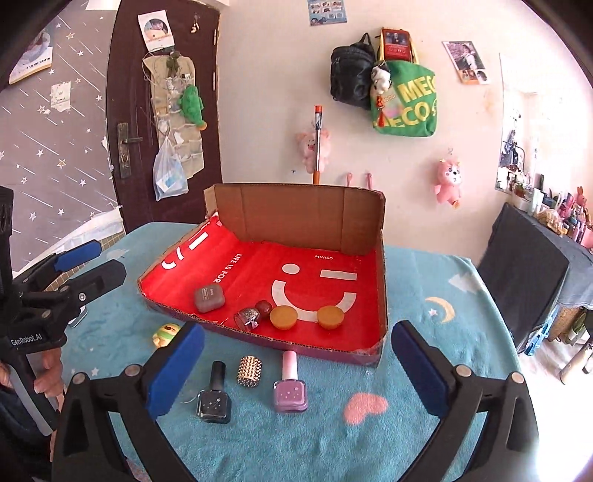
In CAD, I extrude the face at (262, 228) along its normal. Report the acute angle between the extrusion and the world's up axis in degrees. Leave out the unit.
89
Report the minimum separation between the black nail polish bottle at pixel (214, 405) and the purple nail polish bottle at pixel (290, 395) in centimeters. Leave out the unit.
4.5
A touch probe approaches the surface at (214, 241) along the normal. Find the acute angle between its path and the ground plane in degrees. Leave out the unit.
53
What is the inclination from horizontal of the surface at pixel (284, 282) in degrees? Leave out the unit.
5
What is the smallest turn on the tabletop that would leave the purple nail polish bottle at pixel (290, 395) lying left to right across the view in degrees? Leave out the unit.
89
